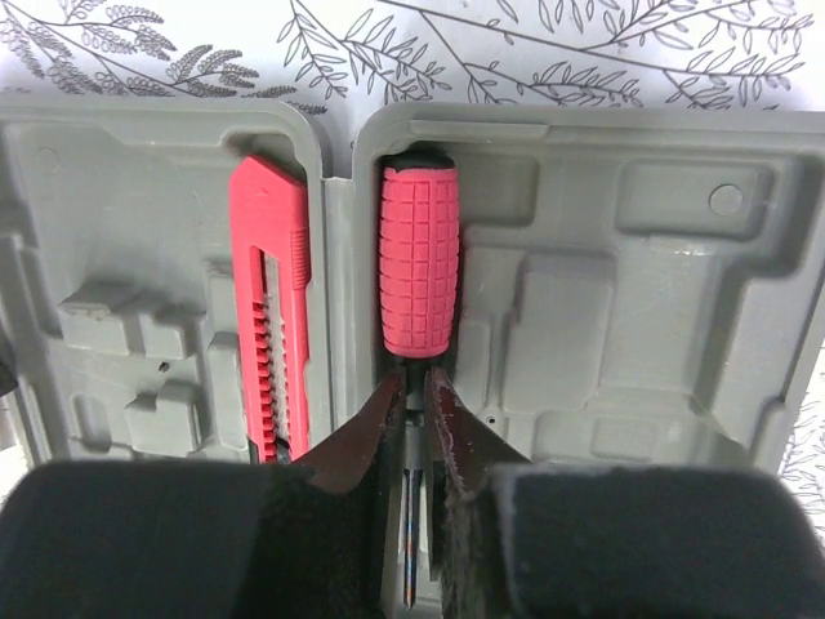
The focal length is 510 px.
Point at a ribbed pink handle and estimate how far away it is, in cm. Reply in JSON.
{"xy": [419, 196], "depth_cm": 12.7}
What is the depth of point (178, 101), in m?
0.144
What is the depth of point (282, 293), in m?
0.154
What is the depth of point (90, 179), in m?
0.166
